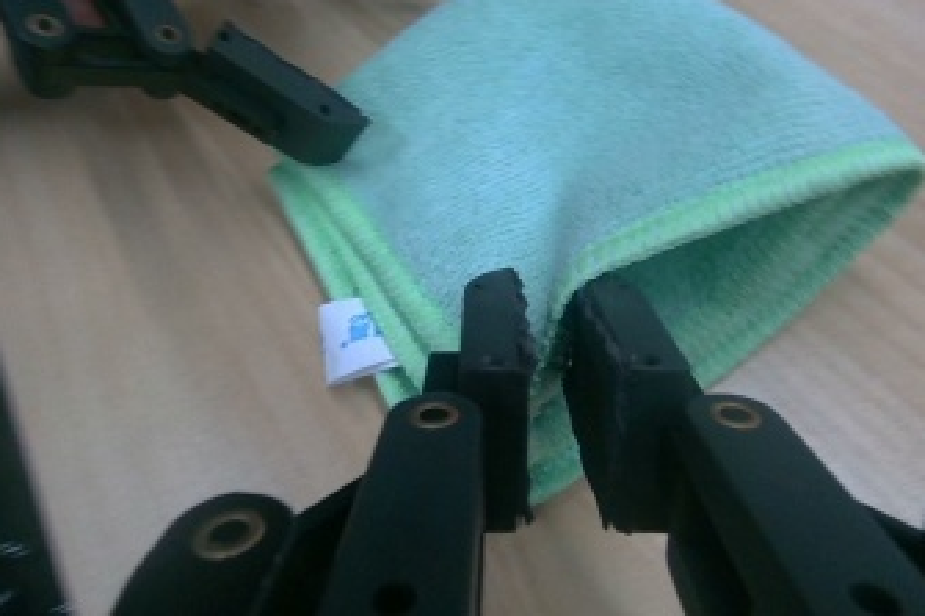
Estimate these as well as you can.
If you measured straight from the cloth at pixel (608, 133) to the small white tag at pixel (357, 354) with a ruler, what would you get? 0.072 m
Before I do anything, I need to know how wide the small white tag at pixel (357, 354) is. 0.013 m
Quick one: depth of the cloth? 0.130 m
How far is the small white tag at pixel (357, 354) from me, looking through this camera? 0.128 m
